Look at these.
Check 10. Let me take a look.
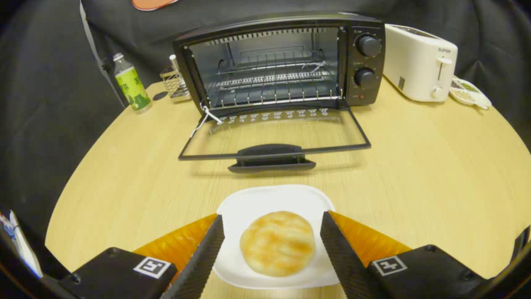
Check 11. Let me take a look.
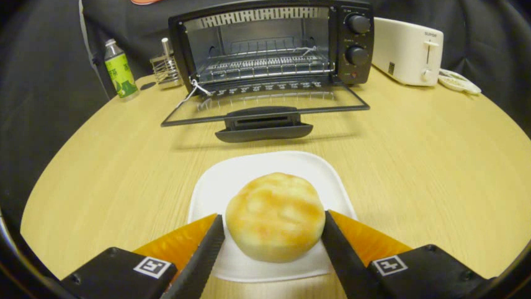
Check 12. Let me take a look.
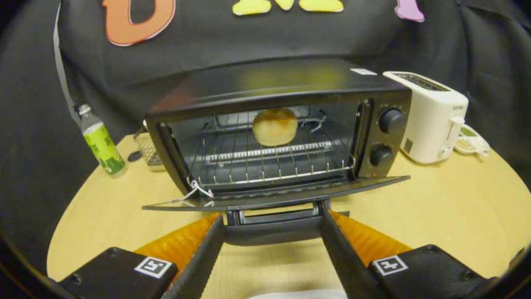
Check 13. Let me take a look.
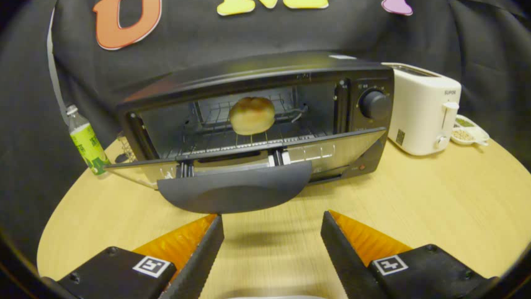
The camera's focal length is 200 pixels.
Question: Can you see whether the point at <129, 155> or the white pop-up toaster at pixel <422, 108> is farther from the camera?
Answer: The point at <129, 155> is further away.

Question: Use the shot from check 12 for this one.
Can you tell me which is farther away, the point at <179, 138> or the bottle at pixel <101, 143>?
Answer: Probably the bottle at pixel <101, 143>.

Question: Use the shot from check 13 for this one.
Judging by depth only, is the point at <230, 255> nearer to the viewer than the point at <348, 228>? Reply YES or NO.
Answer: NO.

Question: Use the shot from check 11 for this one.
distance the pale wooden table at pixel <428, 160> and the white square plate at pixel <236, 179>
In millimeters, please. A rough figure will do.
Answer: About 224 millimeters, straight-line.

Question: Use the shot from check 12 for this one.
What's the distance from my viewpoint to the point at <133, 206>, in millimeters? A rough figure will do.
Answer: Estimated at 313 millimeters.

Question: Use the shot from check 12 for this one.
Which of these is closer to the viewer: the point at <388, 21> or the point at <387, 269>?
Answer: It's the point at <387, 269>.

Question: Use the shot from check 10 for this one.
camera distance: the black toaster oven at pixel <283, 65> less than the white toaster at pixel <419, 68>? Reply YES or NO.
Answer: NO.

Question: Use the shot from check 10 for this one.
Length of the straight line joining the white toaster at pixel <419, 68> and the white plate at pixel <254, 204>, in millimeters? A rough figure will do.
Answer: About 396 millimeters.

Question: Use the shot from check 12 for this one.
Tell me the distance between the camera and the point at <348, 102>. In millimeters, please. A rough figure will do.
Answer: 206 millimeters, roughly.

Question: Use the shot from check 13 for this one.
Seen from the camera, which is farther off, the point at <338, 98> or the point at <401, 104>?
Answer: The point at <401, 104> is more distant.

